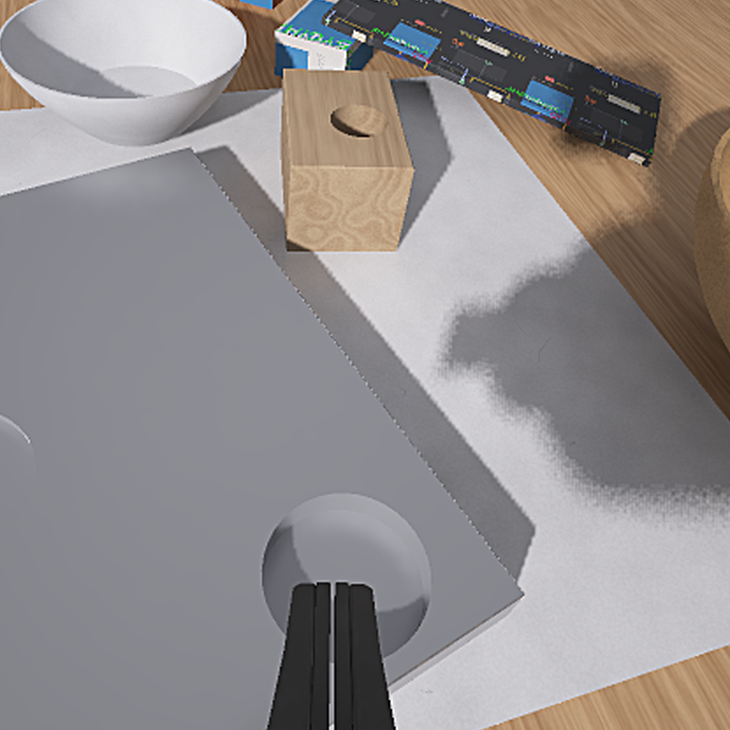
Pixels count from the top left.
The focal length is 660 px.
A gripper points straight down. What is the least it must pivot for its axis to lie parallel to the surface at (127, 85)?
~90°.
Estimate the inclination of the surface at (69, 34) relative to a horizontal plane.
~57°.
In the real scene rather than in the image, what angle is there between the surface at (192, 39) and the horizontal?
~55°.
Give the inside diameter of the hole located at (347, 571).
~4.2cm.
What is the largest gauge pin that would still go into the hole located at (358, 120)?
~2.2cm.
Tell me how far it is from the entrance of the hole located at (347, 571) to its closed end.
~1.0cm.
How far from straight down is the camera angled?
~38°.
